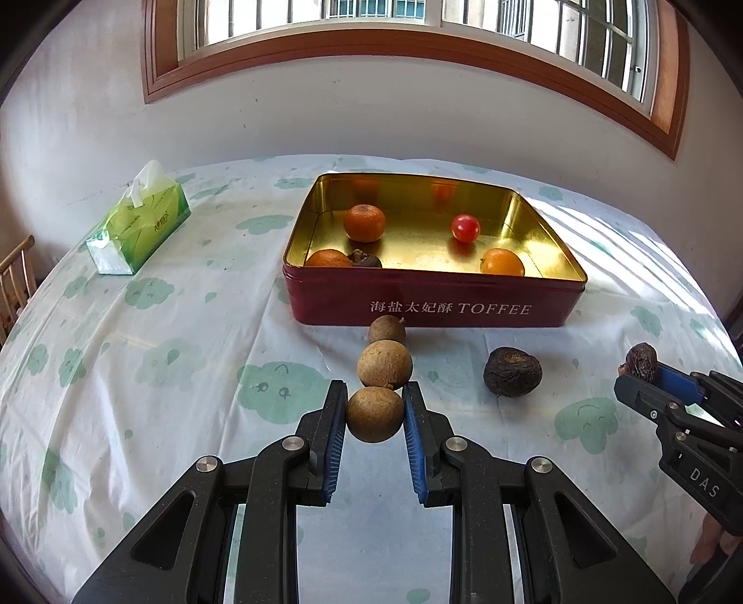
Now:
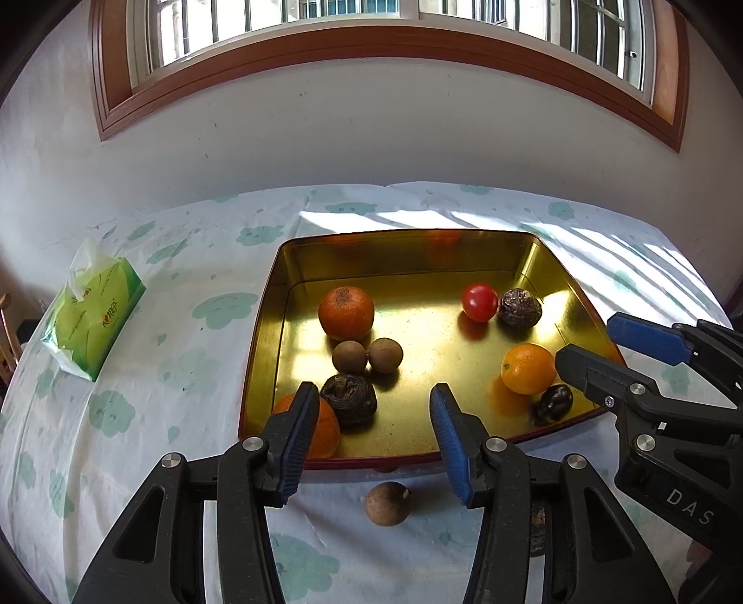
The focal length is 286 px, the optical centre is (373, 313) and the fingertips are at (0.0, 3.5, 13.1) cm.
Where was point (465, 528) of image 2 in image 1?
[449, 370]
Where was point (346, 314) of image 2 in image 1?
[365, 217]
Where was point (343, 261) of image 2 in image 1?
[364, 198]
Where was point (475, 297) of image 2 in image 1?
[462, 224]
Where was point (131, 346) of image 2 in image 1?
[176, 248]
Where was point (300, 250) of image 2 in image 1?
[332, 183]
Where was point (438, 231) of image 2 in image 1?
[438, 180]
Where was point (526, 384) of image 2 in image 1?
[497, 271]
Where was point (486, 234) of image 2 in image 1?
[476, 187]
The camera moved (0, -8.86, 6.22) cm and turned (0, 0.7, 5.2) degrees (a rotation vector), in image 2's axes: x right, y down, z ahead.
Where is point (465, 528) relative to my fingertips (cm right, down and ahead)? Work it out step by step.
In image 1: (449, 370)
Lens distortion: too large to triangulate
Depth: about 12.2 cm
Right of the camera: about 5.2 cm
Down from the camera: about 12.1 cm
Offset = (right, down, depth) - fingertips = (5.2, 12.1, 12.2) - (0.0, 3.5, 13.1) = (5.2, 8.6, -0.9) cm
Between the fingers? no
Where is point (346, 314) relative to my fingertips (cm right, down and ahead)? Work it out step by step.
In image 1: (365, 217)
Lens distortion: small
Without the rotation = (365, 217) rotated by (0, -0.7, -5.2) degrees = (353, 218)
Disparity in y = 218 - 314 = -96 px
Pixels from centre = 218 - 313 = -95 px
Depth = (focal length * move down - pixels from centre * move ahead) / disparity = (286 * (-8.86) - (-95) * 6.22) / (-96) = (-2533.96 - (-590.9)) / (-96) = -1943.06 / (-96) = 20.2 cm
Right of the camera = (x - centre x) * depth / focal length = (346 - 373) * 20.2 / 286 = -1.9 cm
Down from the camera = (y - centre y) * depth / focal length = (314 - 313) * 20.2 / 286 = 0.1 cm
Offset = (right, down, depth) - fingertips = (-1.9, 0.1, 20.2) - (0.0, 3.5, 13.1) = (-1.9, -3.4, 7.1) cm
Between the fingers? no
